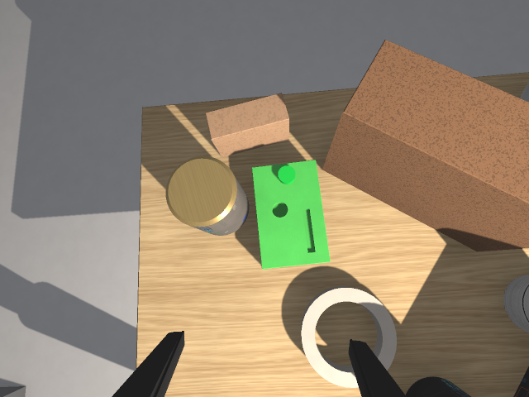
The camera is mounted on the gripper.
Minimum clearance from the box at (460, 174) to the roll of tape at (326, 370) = 11.3 cm
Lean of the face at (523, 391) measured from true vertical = 0 degrees
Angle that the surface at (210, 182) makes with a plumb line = 90 degrees
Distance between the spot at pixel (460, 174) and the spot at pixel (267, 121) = 21.0 cm
